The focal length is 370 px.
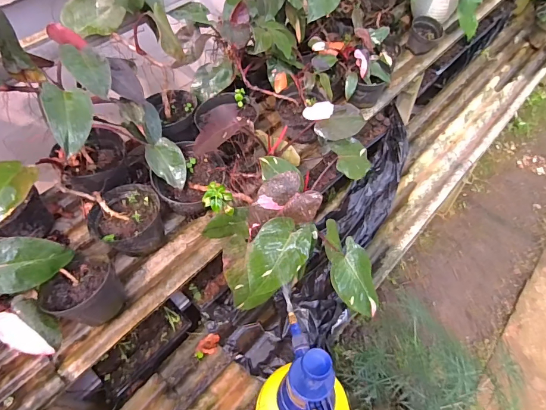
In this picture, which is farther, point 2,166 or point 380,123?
point 380,123

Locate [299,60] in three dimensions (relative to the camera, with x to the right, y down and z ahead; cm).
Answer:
(8.9, -47.9, 121.7)

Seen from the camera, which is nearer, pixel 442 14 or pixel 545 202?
pixel 442 14

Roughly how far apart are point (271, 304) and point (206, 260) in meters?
0.322

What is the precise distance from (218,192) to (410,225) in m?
0.831

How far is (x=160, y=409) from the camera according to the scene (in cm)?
105.3

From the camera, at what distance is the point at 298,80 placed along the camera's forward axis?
1191 mm

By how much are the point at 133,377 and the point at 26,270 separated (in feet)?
1.524

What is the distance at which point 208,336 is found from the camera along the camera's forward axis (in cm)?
117.0

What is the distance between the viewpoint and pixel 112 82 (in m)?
0.893

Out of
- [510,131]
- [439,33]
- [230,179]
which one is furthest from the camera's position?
[510,131]

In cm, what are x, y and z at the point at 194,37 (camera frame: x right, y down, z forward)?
(-23.9, -51.2, 114.2)

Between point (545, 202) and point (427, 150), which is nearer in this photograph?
point (427, 150)

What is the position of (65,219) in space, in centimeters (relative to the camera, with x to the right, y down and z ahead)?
(-58.8, 4.0, 108.1)

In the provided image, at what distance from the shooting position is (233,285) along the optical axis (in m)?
1.057

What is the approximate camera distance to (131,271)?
1006mm

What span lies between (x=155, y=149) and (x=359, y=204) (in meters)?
0.789

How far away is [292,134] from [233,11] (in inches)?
15.68

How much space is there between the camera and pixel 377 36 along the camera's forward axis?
1269 millimetres

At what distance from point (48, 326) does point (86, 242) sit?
284 millimetres

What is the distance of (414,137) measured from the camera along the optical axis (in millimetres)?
1632

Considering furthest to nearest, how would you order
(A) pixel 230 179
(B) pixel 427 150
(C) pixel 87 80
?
(B) pixel 427 150 → (A) pixel 230 179 → (C) pixel 87 80

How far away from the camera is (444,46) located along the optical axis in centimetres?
152.9
